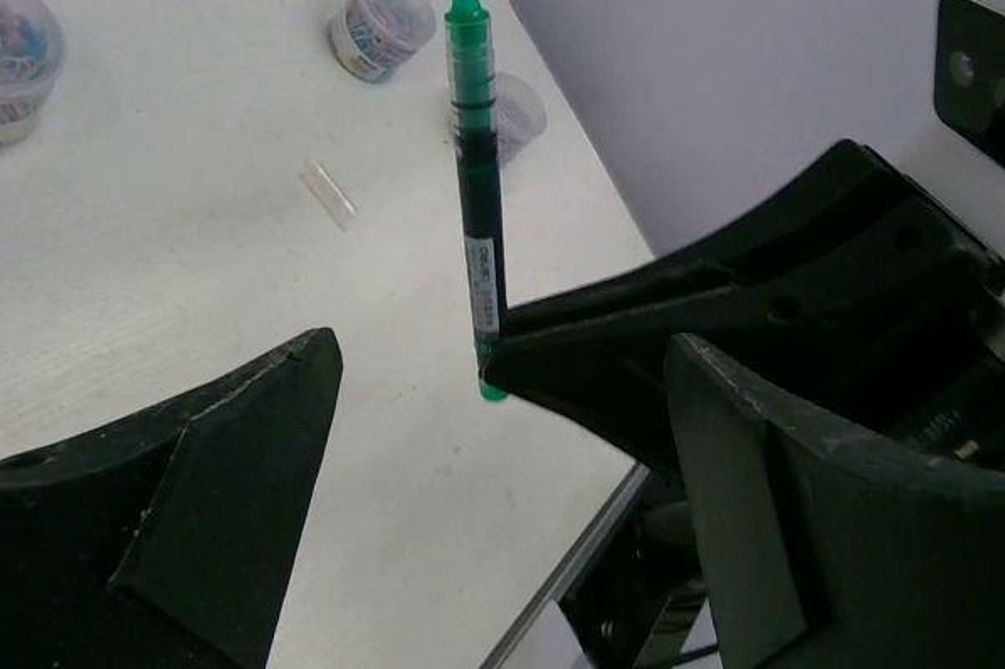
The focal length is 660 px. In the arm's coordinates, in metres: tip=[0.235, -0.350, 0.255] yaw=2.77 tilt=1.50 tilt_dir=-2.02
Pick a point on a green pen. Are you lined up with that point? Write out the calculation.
Green pen: pixel (471, 59)
Spot straight below the gripper: (149, 515)
Offset right in the picture ≈ -0.036 m, after correcting for the viewing angle (in raw pixels, the point is right of the landing spot)
Offset up in the picture ≈ 0.040 m
Picture right, in the arm's axes = (cos(yaw), sin(yaw)) = (cos(2.77), sin(2.77)) = (-0.932, 0.363)
Picture up, in the arm's axes = (-sin(yaw), cos(yaw)) = (-0.363, -0.932)
Move = offset right × picture right + offset up × picture up = -0.036 × (-0.932, 0.363) + 0.040 × (-0.363, -0.932) = (0.019, -0.050) m
Goal = tip + move = (0.235, -0.350) + (0.019, -0.050) = (0.254, -0.400) m
Length of the move = √(0.019² + (-0.050)²) = 0.053 m
Lined up (within 0.02 m)? 0.053 ≥ 0.02, so no
